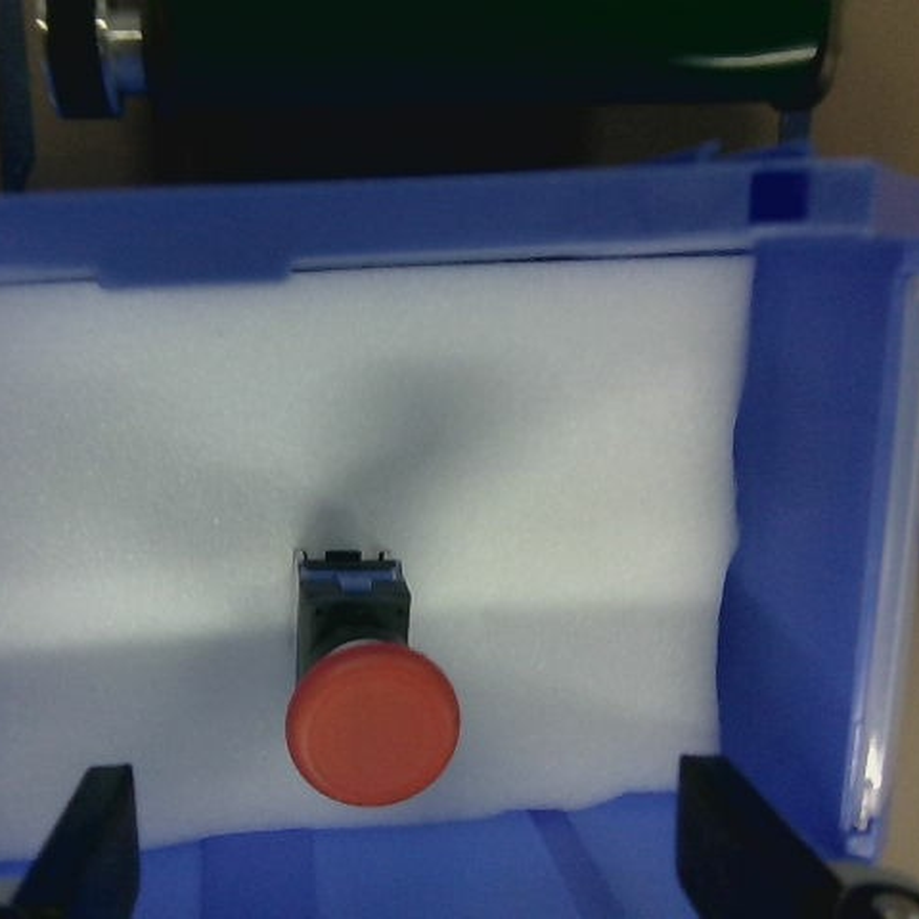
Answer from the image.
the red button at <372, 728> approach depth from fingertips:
31 mm.
